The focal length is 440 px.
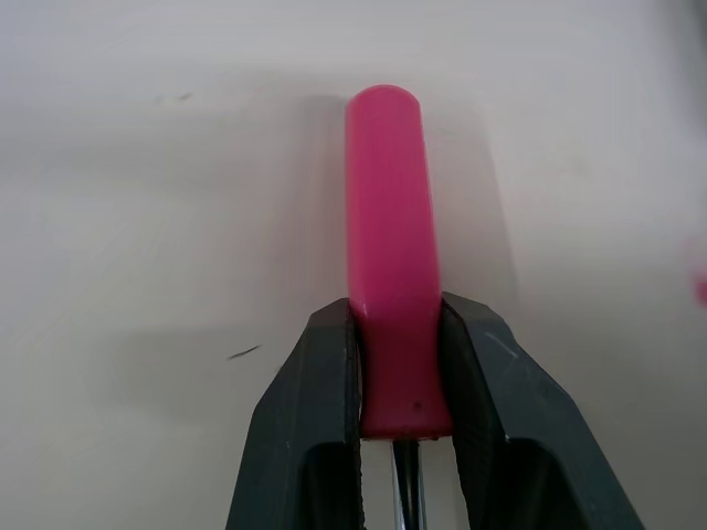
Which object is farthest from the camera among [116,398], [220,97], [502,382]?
[220,97]

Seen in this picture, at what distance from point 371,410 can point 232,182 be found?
64mm

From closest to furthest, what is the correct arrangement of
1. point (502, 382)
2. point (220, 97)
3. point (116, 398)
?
point (502, 382), point (116, 398), point (220, 97)

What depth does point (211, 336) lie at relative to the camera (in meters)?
0.094

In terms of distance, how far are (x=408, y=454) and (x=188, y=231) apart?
0.069 meters

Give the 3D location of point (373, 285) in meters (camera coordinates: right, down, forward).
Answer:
(0.004, 0.004, 0.088)

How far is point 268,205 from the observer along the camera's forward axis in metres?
0.106

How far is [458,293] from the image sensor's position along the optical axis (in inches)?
4.00

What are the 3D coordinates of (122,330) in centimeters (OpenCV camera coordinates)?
(-5.1, 1.4, 9.3)

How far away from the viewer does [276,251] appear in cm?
10.1

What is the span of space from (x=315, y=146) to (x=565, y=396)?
8.2cm

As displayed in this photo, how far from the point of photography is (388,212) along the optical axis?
0.309 feet

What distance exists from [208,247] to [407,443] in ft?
0.201

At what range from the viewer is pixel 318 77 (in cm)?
12.1

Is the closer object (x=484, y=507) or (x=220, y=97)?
(x=484, y=507)

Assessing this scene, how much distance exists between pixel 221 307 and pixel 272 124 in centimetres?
5.1

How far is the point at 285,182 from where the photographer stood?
108mm

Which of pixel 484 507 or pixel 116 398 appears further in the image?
pixel 116 398

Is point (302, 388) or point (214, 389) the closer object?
point (302, 388)

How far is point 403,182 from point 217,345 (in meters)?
0.054

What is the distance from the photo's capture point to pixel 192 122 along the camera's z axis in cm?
11.2

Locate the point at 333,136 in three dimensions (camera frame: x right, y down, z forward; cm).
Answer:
(-0.6, -3.5, 11.5)

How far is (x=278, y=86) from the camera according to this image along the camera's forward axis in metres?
0.119
